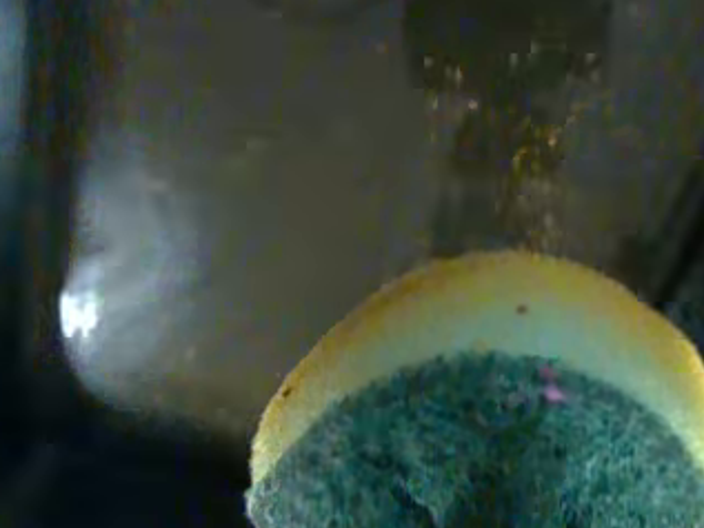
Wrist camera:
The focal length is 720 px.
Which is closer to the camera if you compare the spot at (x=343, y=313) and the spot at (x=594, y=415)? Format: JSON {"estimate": "spot at (x=594, y=415)"}
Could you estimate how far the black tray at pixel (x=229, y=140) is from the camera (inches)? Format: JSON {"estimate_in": 8.0}
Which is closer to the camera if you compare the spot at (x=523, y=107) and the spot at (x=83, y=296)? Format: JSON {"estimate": "spot at (x=523, y=107)"}
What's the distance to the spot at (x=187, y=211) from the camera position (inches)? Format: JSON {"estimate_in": 8.6}
